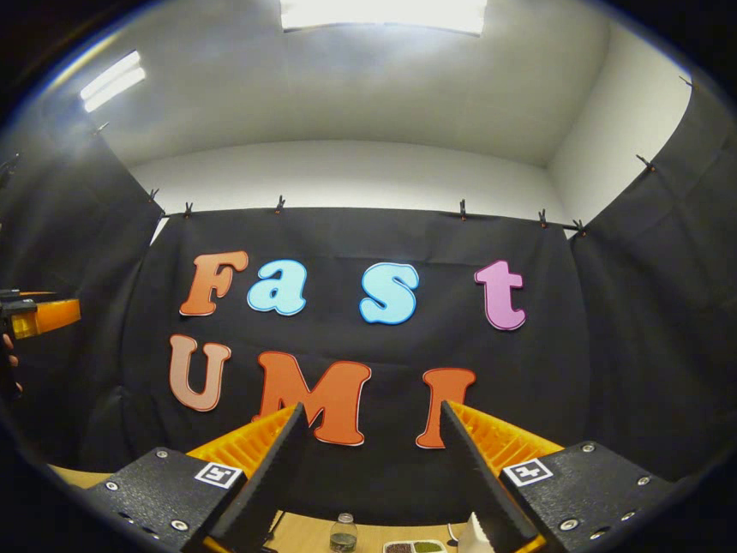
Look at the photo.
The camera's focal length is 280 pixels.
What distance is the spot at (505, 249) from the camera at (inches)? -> Roughly 38.0 in.
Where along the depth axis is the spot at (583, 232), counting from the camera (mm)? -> It's roughly 992 mm from the lens.
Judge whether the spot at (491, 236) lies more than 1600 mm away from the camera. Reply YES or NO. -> NO
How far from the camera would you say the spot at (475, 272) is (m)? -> I'd estimate 0.926 m.
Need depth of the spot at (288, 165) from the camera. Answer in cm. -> 215.5 cm from the camera.
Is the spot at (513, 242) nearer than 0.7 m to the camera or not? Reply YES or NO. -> NO
